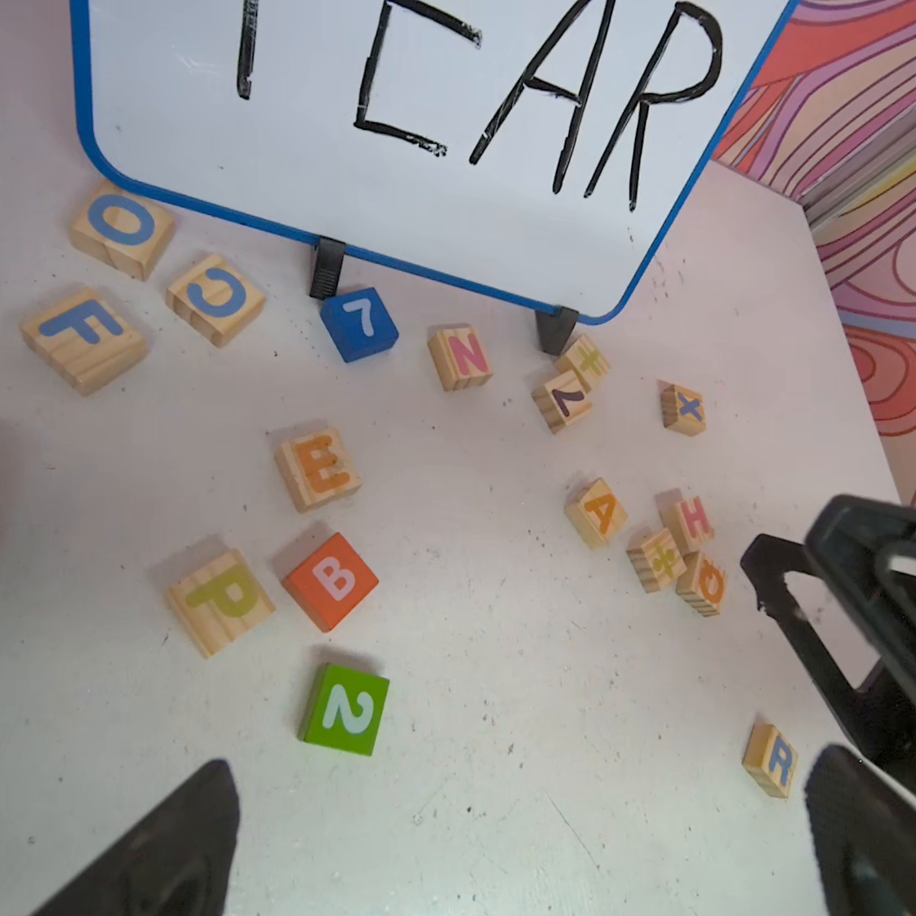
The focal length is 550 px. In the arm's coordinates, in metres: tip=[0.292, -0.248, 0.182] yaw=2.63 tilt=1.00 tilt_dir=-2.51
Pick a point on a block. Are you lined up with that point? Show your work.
Block: pixel (597, 513)
Going straight down, the gripper lands at: (280, 756)
Offset right in the image ≈ 0.163 m
Offset up in the image ≈ 0.124 m
Image right, in the arm's axes = (cos(yaw), sin(yaw)) = (cos(2.63), sin(2.63)) = (-0.872, 0.490)
Image up, in the arm's axes = (-sin(yaw), cos(yaw)) = (-0.490, -0.872)
Move = offset right · image right + offset up · image up = 0.163 · (-0.872, 0.490) + 0.124 · (-0.490, -0.872) = (-0.203, -0.028) m
New position = tip + move = (0.292, -0.248) + (-0.203, -0.028) = (0.089, -0.276) m
Distance to move = √((-0.203)² + (-0.028)²) = 0.205 m
Lined up (within 0.02 m)? 0.205 ≥ 0.02, so no
